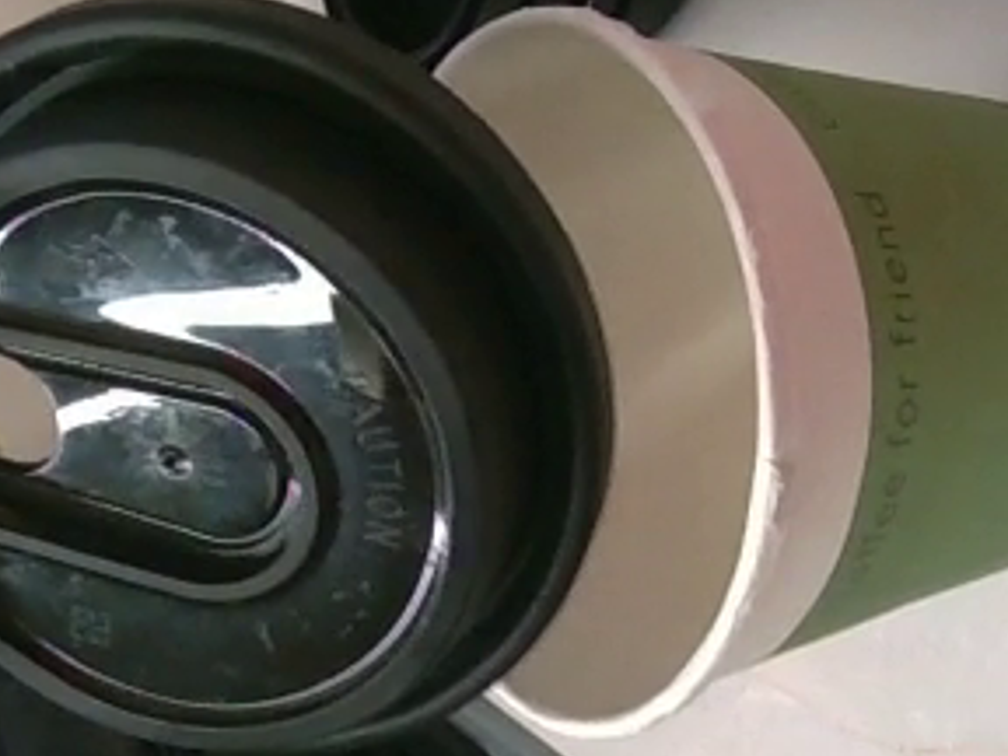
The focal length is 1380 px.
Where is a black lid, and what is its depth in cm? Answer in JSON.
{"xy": [292, 302], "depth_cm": 12.1}
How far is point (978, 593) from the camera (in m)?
0.250
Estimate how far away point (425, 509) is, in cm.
12.4
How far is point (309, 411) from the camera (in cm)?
12.6
